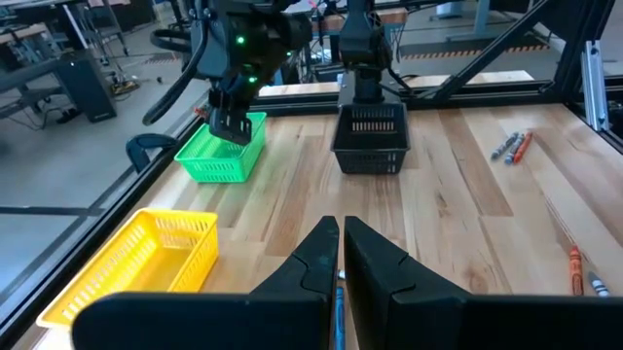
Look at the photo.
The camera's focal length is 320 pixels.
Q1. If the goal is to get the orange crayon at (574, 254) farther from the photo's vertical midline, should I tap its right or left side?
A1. left

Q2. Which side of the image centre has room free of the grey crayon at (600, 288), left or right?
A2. left

